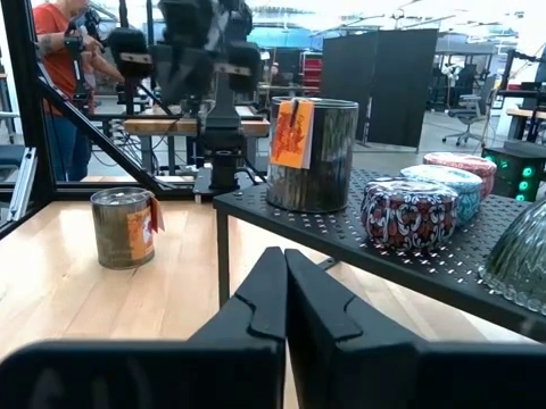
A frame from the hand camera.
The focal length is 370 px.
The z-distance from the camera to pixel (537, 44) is 355.0 cm.
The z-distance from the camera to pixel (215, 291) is 44.2 cm.
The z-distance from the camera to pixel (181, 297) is 42.8 cm.
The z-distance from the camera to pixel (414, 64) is 338.0 cm.
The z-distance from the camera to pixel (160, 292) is 43.4 cm.
